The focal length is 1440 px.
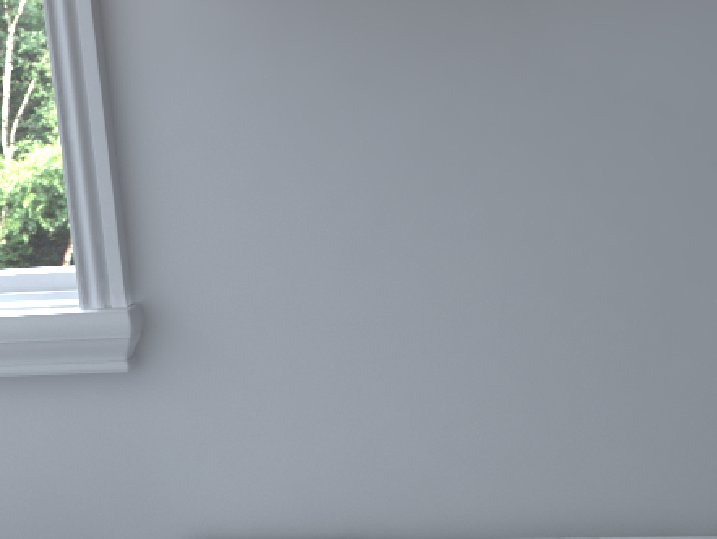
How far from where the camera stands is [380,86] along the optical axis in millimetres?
2000

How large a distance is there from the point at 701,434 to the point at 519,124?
50 centimetres

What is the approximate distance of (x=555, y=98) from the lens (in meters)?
1.95

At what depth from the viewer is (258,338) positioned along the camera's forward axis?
2.12 metres

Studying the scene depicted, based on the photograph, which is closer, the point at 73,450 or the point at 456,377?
the point at 456,377

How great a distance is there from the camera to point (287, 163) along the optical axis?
6.74 ft

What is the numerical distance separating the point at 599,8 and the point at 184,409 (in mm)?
847

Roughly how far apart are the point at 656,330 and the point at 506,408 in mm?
241

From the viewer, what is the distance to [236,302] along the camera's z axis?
2.12 meters

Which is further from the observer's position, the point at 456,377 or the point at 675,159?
the point at 456,377

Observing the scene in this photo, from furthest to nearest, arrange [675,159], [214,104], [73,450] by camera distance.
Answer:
[73,450] > [214,104] > [675,159]

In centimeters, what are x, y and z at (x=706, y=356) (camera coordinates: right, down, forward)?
(48, 12, 199)

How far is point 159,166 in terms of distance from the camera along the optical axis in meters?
2.09

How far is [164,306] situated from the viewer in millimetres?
2141

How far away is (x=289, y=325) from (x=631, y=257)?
0.50 metres

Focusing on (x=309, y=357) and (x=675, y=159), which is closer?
(x=675, y=159)

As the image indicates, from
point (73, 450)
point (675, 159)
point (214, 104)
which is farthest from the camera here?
point (73, 450)

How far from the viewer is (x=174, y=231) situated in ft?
6.93

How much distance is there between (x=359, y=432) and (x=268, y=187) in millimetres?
381

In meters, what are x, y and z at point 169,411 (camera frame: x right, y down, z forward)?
(-0.28, 0.21, 2.18)

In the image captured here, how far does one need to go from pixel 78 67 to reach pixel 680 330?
3.05ft

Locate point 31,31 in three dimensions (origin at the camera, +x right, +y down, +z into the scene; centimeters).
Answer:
(-316, -230, 1395)

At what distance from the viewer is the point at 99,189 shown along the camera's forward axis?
82.5 inches
